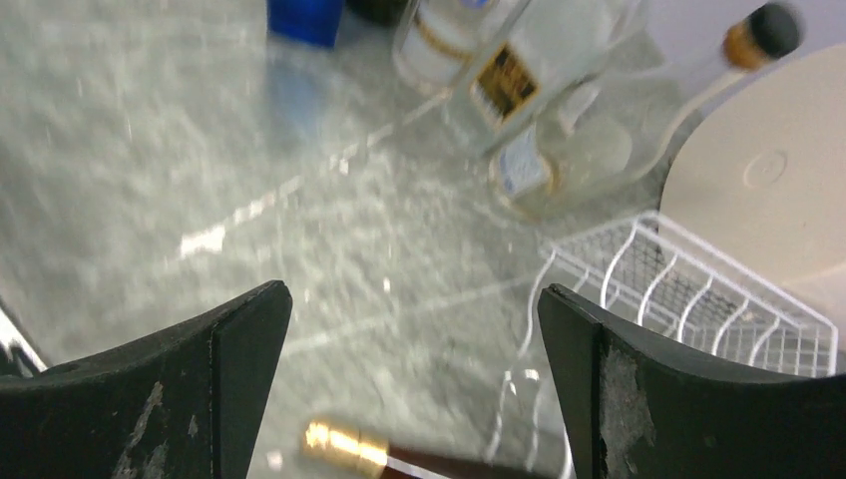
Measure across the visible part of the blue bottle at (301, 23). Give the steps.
Physical span ~ 6.4 cm
Edges: (268, 23), (338, 23)
Span in pixels = 338 - 268 = 70 px
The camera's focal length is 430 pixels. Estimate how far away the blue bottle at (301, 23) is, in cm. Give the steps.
Distance from the camera = focal length * physical span / span in pixels = 430 * 6.4 / 70 = 39.3 cm
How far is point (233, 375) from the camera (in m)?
0.108
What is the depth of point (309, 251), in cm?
36.5
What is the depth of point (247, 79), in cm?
37.6
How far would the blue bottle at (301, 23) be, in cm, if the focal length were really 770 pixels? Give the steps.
Distance from the camera = focal length * physical span / span in pixels = 770 * 6.4 / 70 = 70.4 cm
